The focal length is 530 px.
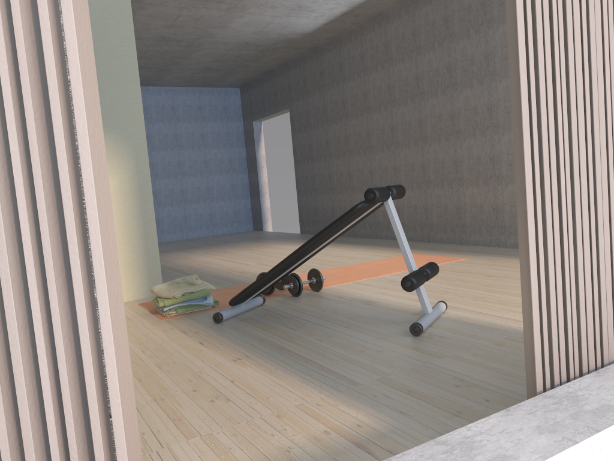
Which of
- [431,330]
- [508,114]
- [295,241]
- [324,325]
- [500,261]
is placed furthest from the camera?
[295,241]

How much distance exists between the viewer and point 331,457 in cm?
155

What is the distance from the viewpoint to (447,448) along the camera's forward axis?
103 centimetres

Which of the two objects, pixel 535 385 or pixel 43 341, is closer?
pixel 43 341

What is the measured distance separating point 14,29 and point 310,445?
1.36 m

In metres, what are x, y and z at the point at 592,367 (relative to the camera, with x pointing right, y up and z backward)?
(0.74, -0.35, -1.37)

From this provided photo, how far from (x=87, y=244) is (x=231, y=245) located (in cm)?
711

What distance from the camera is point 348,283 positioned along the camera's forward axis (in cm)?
418

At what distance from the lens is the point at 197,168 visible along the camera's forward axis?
989cm

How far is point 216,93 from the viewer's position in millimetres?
10036

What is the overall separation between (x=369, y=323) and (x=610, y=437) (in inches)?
74.9

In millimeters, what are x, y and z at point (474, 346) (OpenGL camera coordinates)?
(758, -524, -2403)

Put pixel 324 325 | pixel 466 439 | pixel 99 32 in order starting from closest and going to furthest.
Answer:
1. pixel 466 439
2. pixel 324 325
3. pixel 99 32

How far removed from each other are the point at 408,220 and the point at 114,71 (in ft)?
12.4

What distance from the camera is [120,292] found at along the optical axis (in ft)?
2.68

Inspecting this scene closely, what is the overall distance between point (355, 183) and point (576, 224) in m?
6.05

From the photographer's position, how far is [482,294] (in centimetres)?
340

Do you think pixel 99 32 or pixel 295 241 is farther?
pixel 295 241

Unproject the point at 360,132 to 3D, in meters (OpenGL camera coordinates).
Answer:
(0.71, 1.30, -7.11)

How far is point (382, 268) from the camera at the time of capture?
4687 millimetres

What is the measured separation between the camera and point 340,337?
8.98 ft

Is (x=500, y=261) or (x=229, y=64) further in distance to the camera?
(x=229, y=64)

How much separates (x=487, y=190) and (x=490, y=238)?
1.59ft
